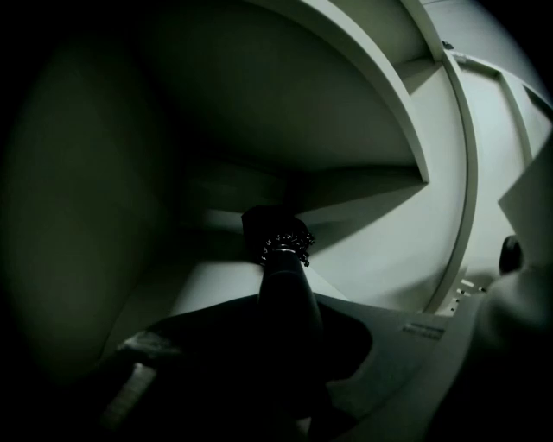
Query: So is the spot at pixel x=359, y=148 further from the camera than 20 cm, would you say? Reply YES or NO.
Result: NO
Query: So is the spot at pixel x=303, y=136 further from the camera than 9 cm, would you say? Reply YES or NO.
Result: YES
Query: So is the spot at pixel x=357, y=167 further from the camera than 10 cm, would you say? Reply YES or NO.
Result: YES
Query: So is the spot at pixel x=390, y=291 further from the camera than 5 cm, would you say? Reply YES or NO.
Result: YES
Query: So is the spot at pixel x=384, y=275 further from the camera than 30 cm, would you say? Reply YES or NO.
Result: NO
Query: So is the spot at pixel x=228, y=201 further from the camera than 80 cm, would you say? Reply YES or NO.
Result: NO
